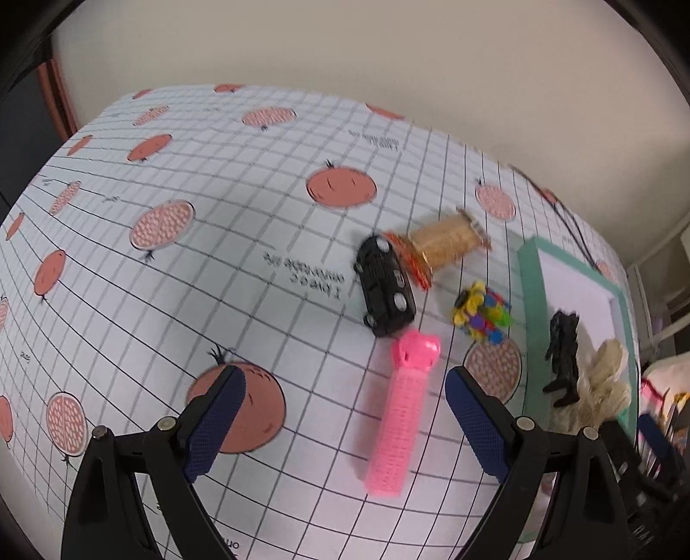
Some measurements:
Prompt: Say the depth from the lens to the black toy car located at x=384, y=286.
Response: 17.2 cm.

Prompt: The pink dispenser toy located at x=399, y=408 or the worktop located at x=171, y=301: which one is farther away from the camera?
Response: The worktop.

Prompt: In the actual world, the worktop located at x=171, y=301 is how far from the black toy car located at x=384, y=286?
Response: 16.0 cm.

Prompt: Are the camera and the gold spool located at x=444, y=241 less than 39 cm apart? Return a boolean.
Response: True

